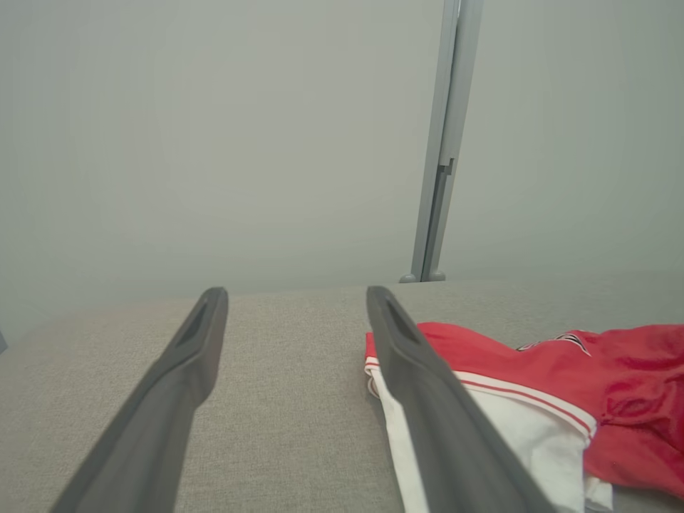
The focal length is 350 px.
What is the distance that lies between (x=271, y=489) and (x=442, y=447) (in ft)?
0.714

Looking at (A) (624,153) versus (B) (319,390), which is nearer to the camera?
(B) (319,390)

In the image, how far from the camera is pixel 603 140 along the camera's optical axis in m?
0.814

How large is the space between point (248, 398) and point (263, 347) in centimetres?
7.6

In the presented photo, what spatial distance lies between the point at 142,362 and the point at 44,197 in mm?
490

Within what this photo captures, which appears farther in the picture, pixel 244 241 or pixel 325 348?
pixel 244 241

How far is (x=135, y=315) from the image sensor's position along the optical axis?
1.426ft

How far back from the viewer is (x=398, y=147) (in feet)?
2.395

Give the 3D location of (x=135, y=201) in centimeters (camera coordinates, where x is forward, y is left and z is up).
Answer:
(64.2, 40.0, 10.7)

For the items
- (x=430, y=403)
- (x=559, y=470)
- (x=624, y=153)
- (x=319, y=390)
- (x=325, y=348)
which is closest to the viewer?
(x=430, y=403)

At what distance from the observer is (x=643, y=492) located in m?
0.243

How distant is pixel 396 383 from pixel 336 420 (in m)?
0.226

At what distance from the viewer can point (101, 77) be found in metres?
0.553

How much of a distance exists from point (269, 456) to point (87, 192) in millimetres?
624

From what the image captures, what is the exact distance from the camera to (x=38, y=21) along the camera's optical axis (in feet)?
1.640

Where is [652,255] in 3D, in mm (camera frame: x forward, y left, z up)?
(967, -804, 2)

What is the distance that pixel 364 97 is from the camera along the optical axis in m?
0.677

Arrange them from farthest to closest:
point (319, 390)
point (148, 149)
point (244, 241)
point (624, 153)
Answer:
point (624, 153) > point (244, 241) > point (148, 149) > point (319, 390)

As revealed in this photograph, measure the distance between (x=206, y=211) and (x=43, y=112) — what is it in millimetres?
323

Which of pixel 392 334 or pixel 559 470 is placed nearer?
pixel 392 334

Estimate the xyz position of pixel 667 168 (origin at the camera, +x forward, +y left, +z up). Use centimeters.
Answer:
(87.1, -75.8, 20.5)

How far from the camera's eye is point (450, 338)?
1.027ft

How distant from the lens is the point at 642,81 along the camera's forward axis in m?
0.778
